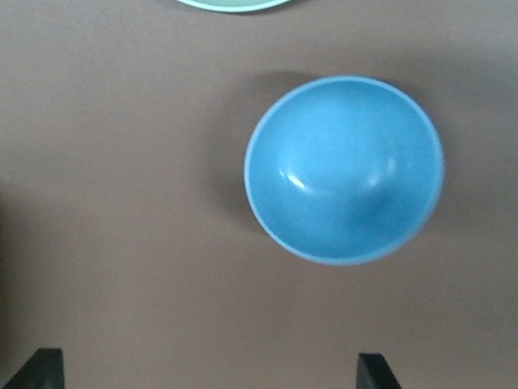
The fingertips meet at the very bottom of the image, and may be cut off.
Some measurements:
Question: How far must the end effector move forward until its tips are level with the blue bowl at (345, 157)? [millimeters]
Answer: 230 mm

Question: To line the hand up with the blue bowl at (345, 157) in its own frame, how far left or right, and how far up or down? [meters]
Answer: Right 0.09 m, up 0.07 m

